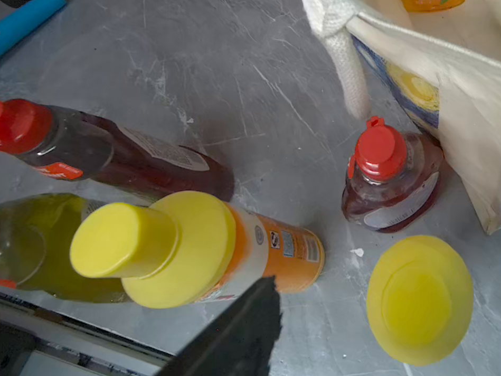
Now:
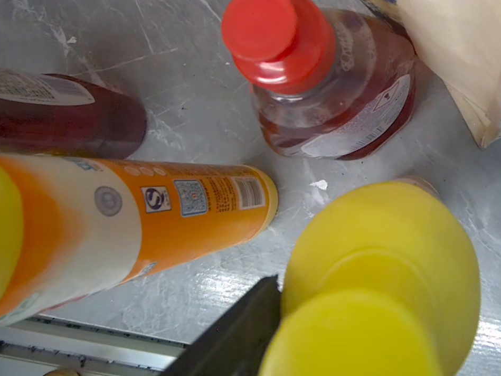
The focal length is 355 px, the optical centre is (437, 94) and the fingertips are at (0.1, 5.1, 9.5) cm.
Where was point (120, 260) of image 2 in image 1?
[255, 275]
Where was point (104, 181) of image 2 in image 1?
[257, 223]
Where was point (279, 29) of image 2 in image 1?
[387, 148]
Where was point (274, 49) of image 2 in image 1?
[382, 158]
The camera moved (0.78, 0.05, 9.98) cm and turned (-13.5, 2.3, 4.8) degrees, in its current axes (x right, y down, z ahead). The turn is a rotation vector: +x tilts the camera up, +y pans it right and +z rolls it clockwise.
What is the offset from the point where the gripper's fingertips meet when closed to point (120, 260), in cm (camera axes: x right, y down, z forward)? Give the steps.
Same point in image 1: (255, 275)
Lens distortion: small
Without the rotation = (255, 275) rotated by (13.5, -2.3, -4.8) degrees = (265, 195)
Parallax in x = 265 - 120 = 145 px
Pixels from centre = 265 - 437 = -172 px
Depth = (focal length * move right - pixels from centre * move ahead) / parallax = (355 * 0.78 - (-172) * 9.98) / 145 = (276.9 - (-1716.56)) / 145 = 1993.46 / 145 = 13.7 cm
Right of the camera: about -12.2 cm
Down from the camera: about 6.0 cm
Offset = (right, down, depth) - fingertips = (-12.2, 6.0, 13.7) - (0.1, 5.1, 9.5) = (-12.3, 0.9, 4.2) cm
Would closing now pinch that exact spot? no
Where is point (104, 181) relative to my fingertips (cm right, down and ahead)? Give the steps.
Same point in image 1: (257, 223)
Lens distortion: small
Without the rotation = (257, 223) rotated by (13.5, -2.3, -4.8) degrees = (258, 150)
Parallax in x = 258 - 104 = 154 px
Pixels from centre = 258 - 437 = -179 px
Depth = (focal length * move right - pixels from centre * move ahead) / parallax = (355 * 0.78 - (-179) * 9.98) / 154 = (276.9 - (-1786.42)) / 154 = 2063.32 / 154 = 13.4 cm
Right of the camera: about -12.6 cm
Down from the camera: about 3.1 cm
Offset = (right, down, depth) - fingertips = (-12.6, 3.1, 13.4) - (0.1, 5.1, 9.5) = (-12.7, -2.0, 3.9) cm
Would closing now pinch that exact spot? no
